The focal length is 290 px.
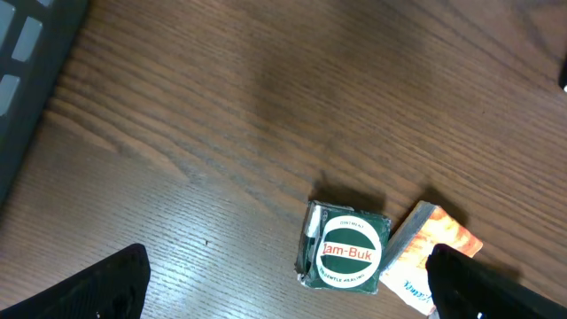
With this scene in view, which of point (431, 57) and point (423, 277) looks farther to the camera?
point (431, 57)

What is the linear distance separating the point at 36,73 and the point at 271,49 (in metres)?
0.17

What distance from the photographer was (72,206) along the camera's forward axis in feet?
0.74

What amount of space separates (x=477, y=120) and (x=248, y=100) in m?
0.20

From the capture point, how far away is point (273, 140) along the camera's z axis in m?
0.24

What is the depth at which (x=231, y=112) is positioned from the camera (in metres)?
0.23

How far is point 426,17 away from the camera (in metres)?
0.24

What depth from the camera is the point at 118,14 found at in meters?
0.22

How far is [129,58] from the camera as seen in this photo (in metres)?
0.22

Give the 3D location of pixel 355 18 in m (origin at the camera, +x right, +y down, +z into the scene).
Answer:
(0.058, -0.118, 0.237)

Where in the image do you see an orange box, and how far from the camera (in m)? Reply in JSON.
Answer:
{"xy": [423, 251], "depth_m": 0.220}

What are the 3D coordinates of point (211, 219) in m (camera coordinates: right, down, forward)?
(-0.061, 0.048, 0.235)

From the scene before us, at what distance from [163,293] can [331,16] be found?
0.27 metres

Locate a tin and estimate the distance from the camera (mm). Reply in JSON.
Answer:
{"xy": [345, 258], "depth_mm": 214}

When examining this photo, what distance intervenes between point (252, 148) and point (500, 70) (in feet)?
0.75

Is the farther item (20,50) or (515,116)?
(515,116)

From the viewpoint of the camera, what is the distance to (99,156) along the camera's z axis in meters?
0.23

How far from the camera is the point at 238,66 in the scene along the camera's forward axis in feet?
0.76

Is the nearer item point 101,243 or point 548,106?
point 101,243
